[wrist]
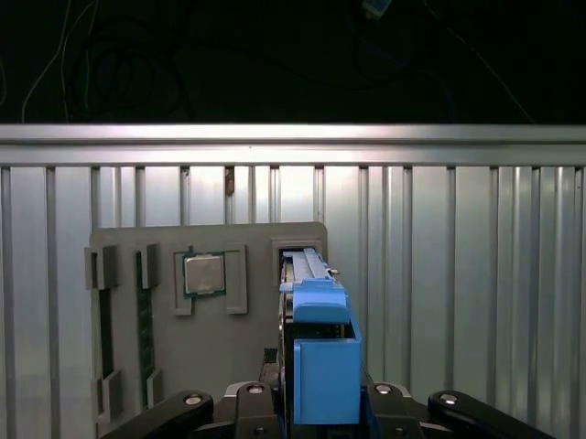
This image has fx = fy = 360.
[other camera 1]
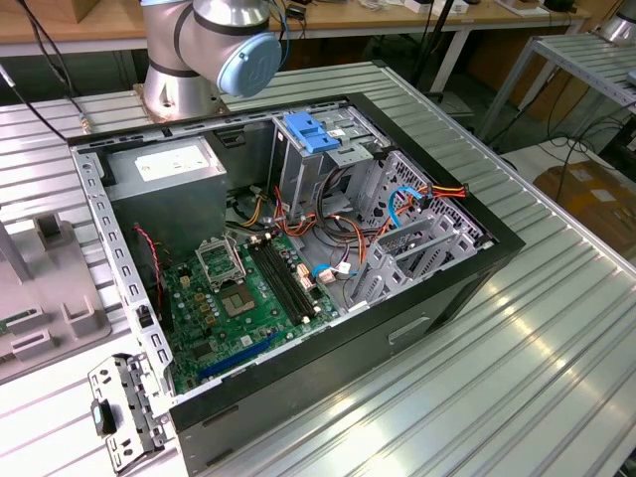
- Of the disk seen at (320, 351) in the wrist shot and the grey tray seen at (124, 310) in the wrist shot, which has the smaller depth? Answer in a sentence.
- I'd say the disk.
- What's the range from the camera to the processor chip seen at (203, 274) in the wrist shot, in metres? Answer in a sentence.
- It's about 0.308 meters away.
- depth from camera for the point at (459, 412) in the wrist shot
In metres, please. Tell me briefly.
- 0.101 meters from the camera.
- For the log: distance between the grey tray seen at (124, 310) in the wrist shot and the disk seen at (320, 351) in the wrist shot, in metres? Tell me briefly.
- About 0.262 meters.
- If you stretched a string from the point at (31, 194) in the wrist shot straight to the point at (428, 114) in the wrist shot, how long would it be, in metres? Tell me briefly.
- Roughly 1.021 meters.
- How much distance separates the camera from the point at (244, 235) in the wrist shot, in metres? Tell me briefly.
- Close to 0.316 meters.
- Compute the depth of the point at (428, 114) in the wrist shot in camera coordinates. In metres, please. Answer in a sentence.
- The point at (428, 114) in the wrist shot sits about 1.063 meters away.
